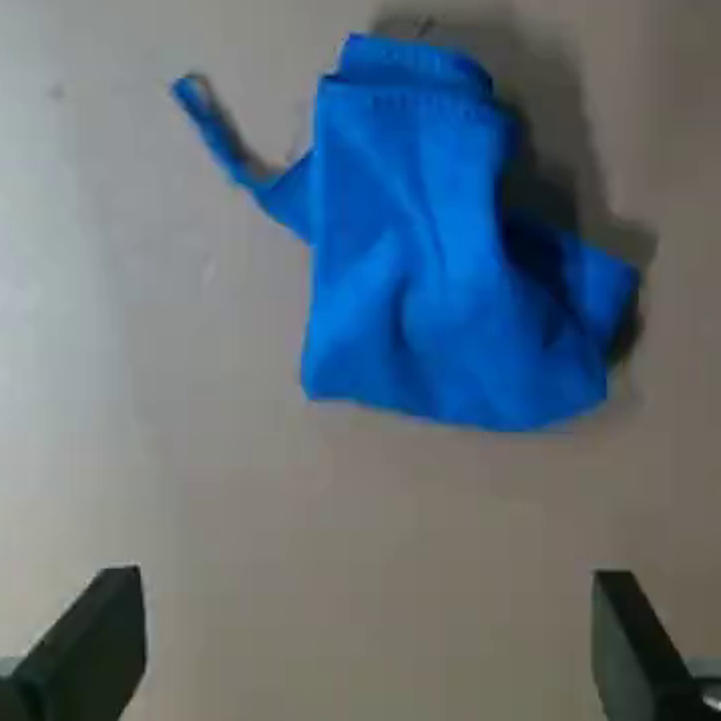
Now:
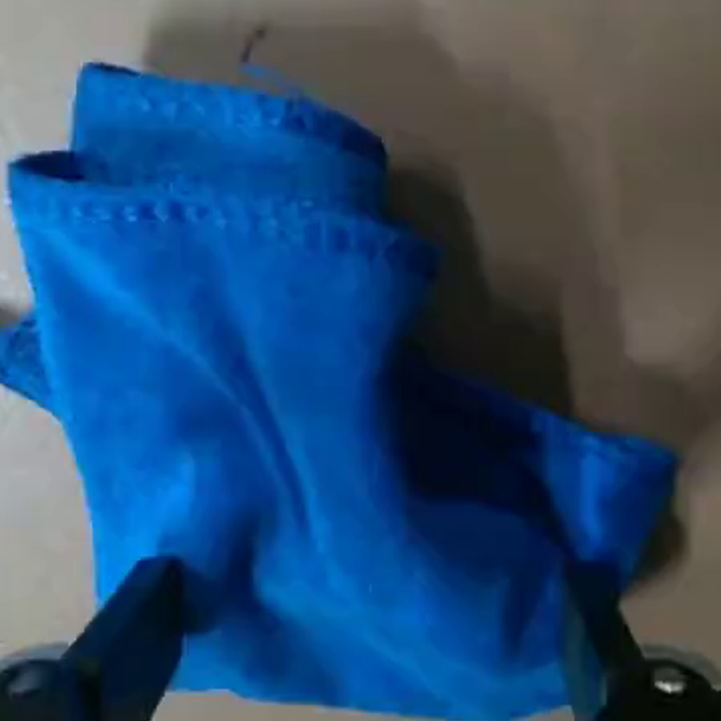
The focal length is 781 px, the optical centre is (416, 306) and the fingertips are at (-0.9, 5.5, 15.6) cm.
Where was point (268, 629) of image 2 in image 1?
[406, 356]
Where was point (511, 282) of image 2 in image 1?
[550, 171]
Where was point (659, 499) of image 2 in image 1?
[627, 294]
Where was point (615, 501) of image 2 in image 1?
[603, 290]
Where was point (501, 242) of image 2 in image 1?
[546, 149]
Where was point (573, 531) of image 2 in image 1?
[580, 313]
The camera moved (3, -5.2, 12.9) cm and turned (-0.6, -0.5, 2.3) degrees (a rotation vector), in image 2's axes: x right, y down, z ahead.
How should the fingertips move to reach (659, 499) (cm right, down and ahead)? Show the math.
Same point in image 1: (627, 294)
Lens distortion: small
Without the rotation = (627, 294) rotated by (0.6, 0.5, -2.3) degrees = (634, 277)
Disparity in y = 277 - 499 = -222 px
Pixels from centre = 277 - 306 = -29 px
Depth = (focal length · move down - pixels from centre · move ahead) / disparity = (781 · (-5.2) - (-29) · 12.9) / (-222) = (-4061.2 - (-374.1)) / (-222) = -3687.1 / (-222) = 16.6 cm
Right of the camera = (x - centre x) · depth / focal length = (659 - 416) · 16.6 / 781 = 5.2 cm
Down from the camera = (y - centre y) · depth / focal length = (499 - 306) · 16.6 / 781 = 4.1 cm
From the fingertips = (right, down, depth) - fingertips = (5.2, 4.1, 16.6) - (-0.9, 5.5, 15.6) = (6.1, -1.4, 1.0) cm
Between the fingers? no
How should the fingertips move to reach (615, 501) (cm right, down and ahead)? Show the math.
Same point in image 1: (603, 290)
Lens distortion: small
Without the rotation = (603, 290) rotated by (0.6, 0.5, -2.3) degrees = (609, 274)
Disparity in y = 274 - 501 = -227 px
Pixels from centre = 274 - 306 = -32 px
Depth = (focal length · move down - pixels from centre · move ahead) / disparity = (781 · (-5.2) - (-32) · 12.9) / (-227) = (-4061.2 - (-412.8)) / (-227) = -3648.4 / (-227) = 16.1 cm
Right of the camera = (x - centre x) · depth / focal length = (615 - 416) · 16.1 / 781 = 4.1 cm
Down from the camera = (y - centre y) · depth / focal length = (501 - 306) · 16.1 / 781 = 4.0 cm
From the fingertips = (right, down, depth) - fingertips = (4.1, 4.0, 16.1) - (-0.9, 5.5, 15.6) = (5.0, -1.5, 0.5) cm
Between the fingers? maybe
